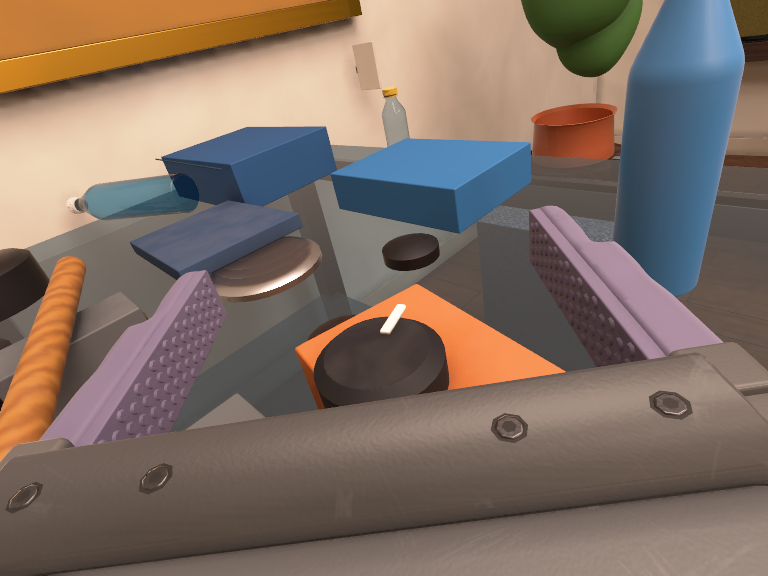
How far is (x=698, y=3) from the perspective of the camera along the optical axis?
0.884ft

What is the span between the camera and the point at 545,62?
7.186 ft

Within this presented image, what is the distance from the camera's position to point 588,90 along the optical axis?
260.8cm

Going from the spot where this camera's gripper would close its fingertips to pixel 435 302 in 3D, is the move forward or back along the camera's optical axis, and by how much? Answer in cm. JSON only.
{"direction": "forward", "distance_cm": 13.9}

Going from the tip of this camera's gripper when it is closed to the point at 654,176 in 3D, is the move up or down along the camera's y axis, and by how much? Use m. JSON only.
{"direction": "up", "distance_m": 0.074}

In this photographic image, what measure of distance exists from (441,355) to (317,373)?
0.064 m

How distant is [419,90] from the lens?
1623 mm

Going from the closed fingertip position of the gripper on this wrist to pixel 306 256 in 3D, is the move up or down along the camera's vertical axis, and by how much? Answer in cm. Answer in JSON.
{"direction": "up", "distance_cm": 3.2}

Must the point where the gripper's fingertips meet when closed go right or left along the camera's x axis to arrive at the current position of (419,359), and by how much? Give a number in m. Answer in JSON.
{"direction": "right", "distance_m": 0.023}

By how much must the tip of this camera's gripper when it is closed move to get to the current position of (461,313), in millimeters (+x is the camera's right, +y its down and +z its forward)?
(55, 24, 123)

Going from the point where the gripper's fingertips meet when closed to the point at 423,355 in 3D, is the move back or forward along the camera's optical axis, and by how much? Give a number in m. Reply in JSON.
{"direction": "forward", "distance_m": 0.061}

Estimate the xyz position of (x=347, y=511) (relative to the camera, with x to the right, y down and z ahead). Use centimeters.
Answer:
(-0.4, 2.7, 5.3)

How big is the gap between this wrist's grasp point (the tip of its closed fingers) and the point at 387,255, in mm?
353

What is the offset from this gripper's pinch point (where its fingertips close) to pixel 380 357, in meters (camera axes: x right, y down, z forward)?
(0.004, 0.043, 0.066)

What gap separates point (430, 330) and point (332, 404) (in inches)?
2.56

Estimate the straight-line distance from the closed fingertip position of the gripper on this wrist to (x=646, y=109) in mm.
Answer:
268

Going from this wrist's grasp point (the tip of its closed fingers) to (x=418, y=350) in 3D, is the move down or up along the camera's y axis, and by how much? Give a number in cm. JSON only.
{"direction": "down", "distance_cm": 3.9}

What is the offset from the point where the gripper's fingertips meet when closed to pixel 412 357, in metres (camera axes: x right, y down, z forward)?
(0.019, 0.042, 0.061)

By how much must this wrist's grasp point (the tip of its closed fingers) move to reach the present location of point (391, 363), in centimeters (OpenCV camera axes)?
(0.9, 4.5, 6.0)

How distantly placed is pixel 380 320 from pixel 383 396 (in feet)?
0.182
